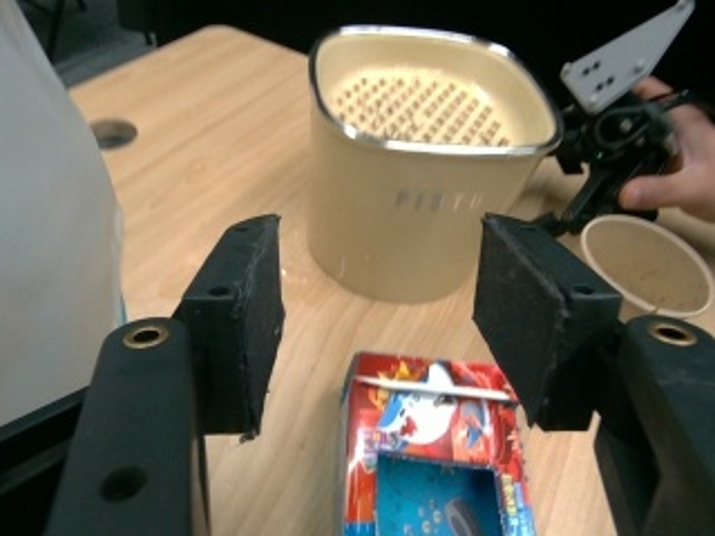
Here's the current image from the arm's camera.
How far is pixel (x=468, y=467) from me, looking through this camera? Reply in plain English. I'd say 24.3cm.
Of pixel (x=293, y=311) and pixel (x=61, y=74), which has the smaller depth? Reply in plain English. Should be pixel (x=293, y=311).
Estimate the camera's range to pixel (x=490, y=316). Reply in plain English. It's about 10.6cm away.
